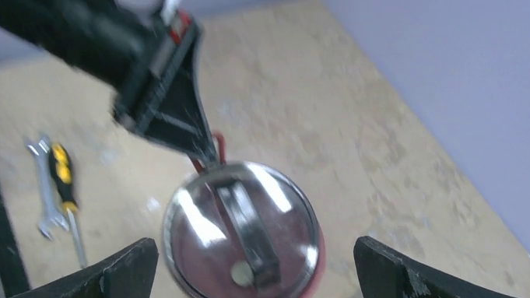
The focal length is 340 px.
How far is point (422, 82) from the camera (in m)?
0.627
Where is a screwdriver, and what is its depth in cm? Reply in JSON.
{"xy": [61, 166], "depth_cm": 47.2}
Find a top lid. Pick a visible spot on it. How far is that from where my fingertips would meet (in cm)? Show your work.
Where the fingertips would meet: at (256, 251), depth ≈ 14.8 cm
Top lid: at (239, 225), depth ≈ 29.7 cm
Ahead = object depth - fingertip depth = 29.7 - 14.8 = 14.9 cm
Right of the fingertips ≈ -1.7 cm
Down from the fingertips ≈ 0.3 cm
Distance = √(ahead² + right² + down²) = √(14.9² + (-1.7)² + 0.3²) = 15.0 cm
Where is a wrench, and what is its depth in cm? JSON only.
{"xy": [54, 218], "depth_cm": 46.1}
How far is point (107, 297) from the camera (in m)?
0.101
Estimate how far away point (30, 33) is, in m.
0.221
